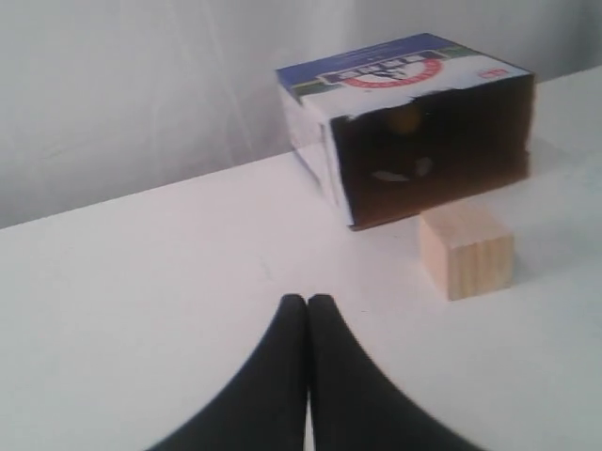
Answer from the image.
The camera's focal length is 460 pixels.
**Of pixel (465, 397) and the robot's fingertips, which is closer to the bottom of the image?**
pixel (465, 397)

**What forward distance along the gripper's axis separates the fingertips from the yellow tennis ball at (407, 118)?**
40.0 centimetres

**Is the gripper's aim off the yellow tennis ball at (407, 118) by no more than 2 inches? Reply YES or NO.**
NO

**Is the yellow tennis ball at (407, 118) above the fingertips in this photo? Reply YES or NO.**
YES

